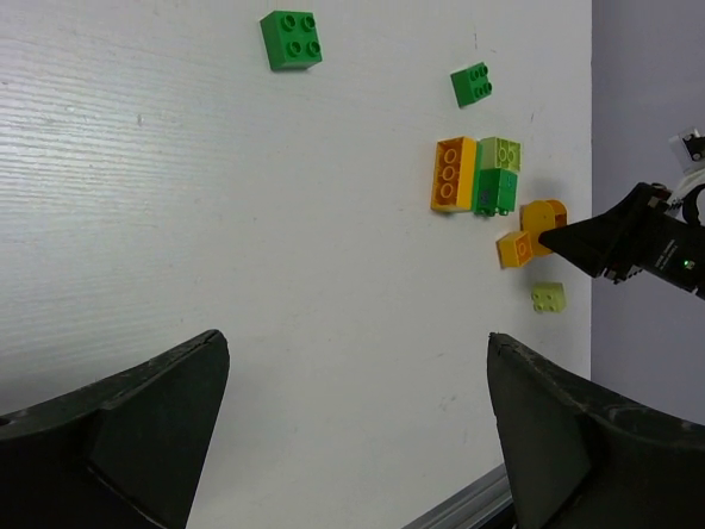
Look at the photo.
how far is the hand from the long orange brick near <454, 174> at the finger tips The gap is 12.3 inches.
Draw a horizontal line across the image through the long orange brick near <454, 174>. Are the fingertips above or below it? In the image, the fingertips are below the long orange brick near <454, 174>.
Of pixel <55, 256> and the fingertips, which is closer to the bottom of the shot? The fingertips are nearer the bottom of the shot than pixel <55, 256>.
